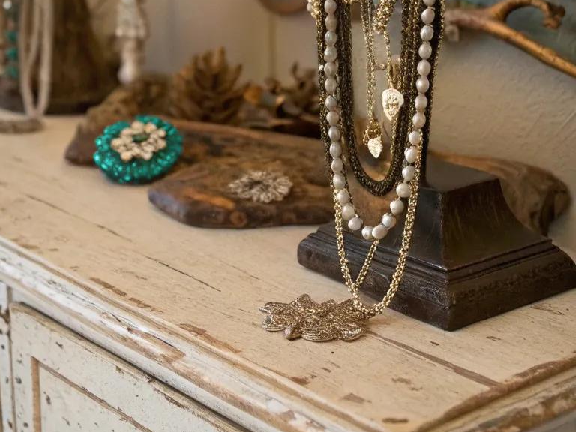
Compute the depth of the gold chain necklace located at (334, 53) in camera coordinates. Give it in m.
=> 1.27
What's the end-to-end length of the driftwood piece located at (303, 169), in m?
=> 0.40
